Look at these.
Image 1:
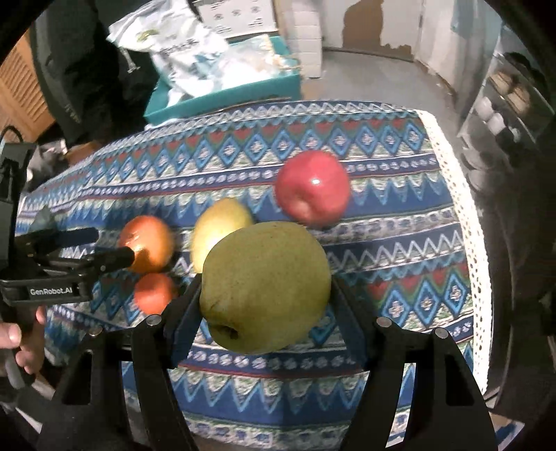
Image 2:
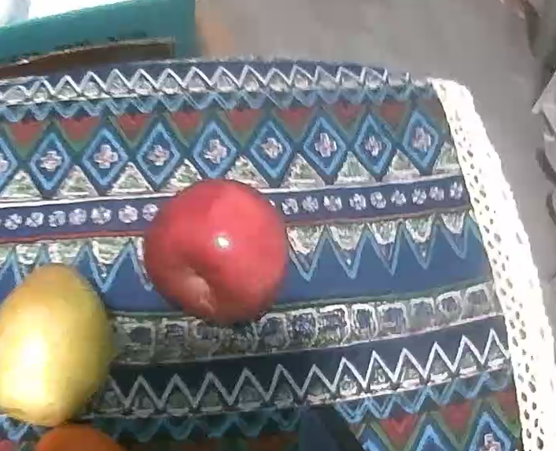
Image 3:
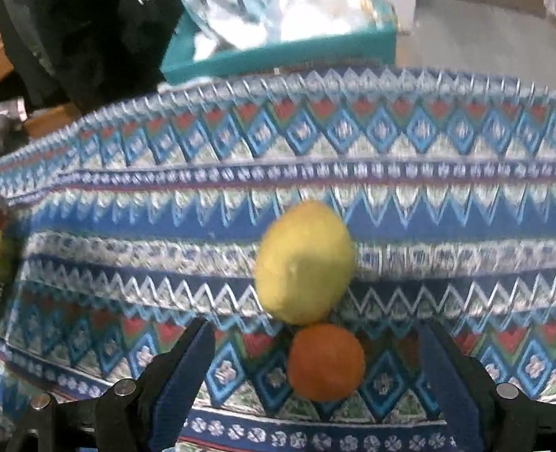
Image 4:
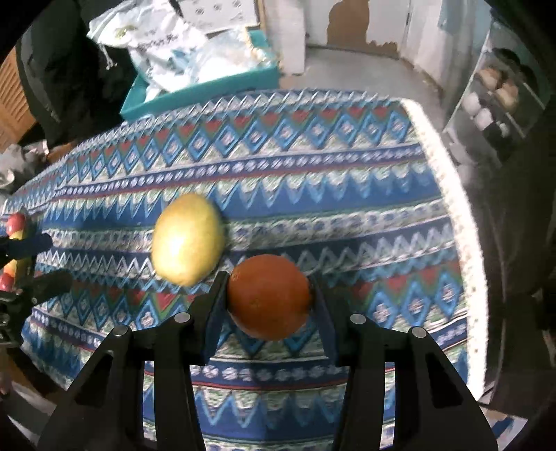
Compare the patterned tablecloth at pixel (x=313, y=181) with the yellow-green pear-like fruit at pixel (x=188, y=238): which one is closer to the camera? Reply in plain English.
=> The yellow-green pear-like fruit, I think.
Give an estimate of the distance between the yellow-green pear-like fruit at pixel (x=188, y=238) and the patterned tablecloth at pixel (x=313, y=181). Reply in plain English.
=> Approximately 5.3 inches.
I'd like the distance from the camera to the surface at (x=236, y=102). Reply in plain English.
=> It's about 9.7 inches away.
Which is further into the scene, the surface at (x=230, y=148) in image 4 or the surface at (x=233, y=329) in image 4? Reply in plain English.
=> the surface at (x=230, y=148) in image 4
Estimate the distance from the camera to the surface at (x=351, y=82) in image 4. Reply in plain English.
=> Roughly 34.2 inches.
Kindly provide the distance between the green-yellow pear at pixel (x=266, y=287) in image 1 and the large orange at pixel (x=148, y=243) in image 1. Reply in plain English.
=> ~6.0 inches
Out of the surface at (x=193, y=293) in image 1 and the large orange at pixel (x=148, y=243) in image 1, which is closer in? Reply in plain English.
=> The surface at (x=193, y=293) in image 1 is the nearer one.
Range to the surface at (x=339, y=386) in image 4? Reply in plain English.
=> Depth: 5.1 inches.
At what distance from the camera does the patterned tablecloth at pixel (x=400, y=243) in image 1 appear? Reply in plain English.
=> That's 7.4 inches.
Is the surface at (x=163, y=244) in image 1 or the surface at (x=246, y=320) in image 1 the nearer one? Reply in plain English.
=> It looks like the surface at (x=246, y=320) in image 1 is nearer.
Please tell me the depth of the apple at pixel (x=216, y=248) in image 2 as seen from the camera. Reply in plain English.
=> 8.5 inches or so.
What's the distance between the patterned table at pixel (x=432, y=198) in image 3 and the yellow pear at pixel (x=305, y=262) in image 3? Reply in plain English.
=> I'd say 5.0 inches.
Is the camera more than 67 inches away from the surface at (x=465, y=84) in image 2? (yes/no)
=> no
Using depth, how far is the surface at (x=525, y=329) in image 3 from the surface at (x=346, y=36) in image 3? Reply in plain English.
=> roughly 15.7 inches
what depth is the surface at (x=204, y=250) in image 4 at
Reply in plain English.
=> Somewhere near 6.1 inches.
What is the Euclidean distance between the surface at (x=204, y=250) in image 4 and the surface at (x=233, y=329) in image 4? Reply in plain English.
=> approx 2.9 inches
